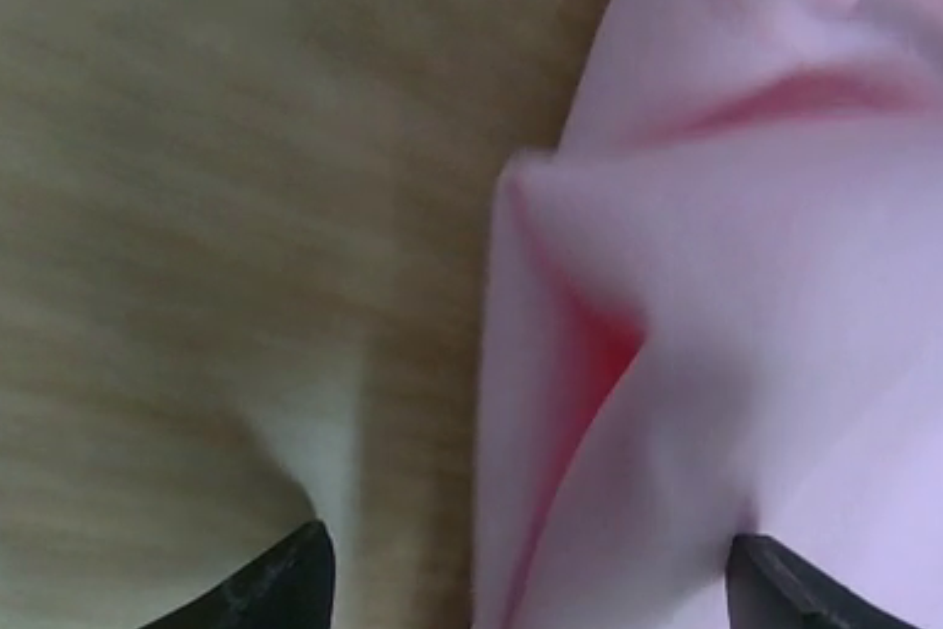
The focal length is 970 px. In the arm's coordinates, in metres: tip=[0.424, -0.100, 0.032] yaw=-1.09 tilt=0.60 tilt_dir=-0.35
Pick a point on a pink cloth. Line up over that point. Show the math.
Pink cloth: pixel (858, 282)
Where the gripper would land: (536, 551)
Gap right in the image ≈ 0.050 m
Gap up in the image ≈ 0.038 m
Image right, in the arm's axes = (cos(yaw), sin(yaw)) = (cos(-1.09), sin(-1.09)) = (0.462, -0.887)
Image up, in the arm's axes = (-sin(yaw), cos(yaw)) = (0.887, 0.462)
Move = gap right × image right + gap up × image up = 0.050 × (0.462, -0.887) + 0.038 × (0.887, 0.462) = (0.057, -0.027) m
Goal = tip + move = (0.424, -0.100) + (0.057, -0.027) = (0.481, -0.127) m
Distance to move = √(0.057² + (-0.027)²) = 0.063 m
Lined up before moving (within 0.02 m)? 0.063 ≥ 0.02, so no
